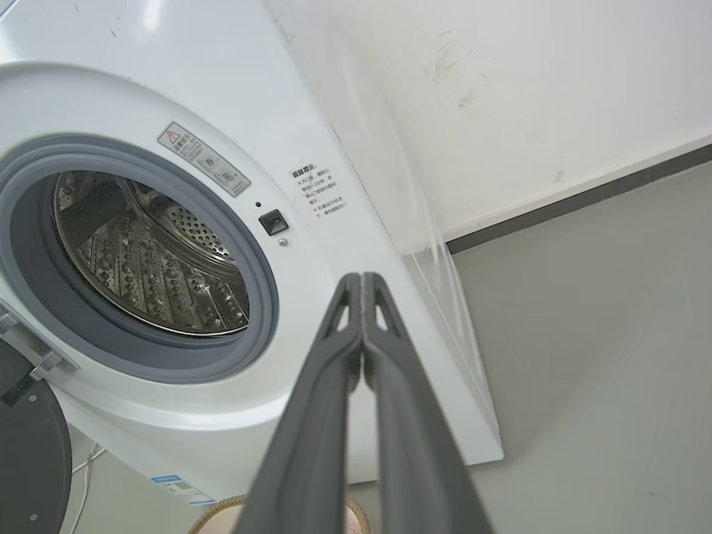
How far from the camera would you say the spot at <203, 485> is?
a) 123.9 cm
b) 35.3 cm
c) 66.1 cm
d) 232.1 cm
c
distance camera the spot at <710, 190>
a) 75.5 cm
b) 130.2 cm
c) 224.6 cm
a
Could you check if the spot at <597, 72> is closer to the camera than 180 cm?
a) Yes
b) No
a
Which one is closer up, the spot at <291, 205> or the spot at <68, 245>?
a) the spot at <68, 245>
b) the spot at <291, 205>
b
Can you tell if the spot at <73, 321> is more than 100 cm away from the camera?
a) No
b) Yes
a
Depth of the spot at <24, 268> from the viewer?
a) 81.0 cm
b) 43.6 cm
b
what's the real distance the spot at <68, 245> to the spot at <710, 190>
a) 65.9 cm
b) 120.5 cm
b
